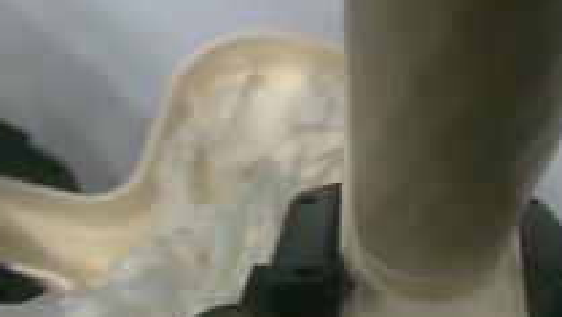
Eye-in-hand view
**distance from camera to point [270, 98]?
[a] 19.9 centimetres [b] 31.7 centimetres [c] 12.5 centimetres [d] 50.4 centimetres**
a

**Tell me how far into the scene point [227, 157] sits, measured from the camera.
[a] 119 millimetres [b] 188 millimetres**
b

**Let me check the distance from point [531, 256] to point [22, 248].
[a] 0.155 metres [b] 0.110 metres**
a

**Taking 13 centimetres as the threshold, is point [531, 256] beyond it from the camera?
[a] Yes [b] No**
b

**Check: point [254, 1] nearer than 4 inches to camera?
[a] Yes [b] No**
b

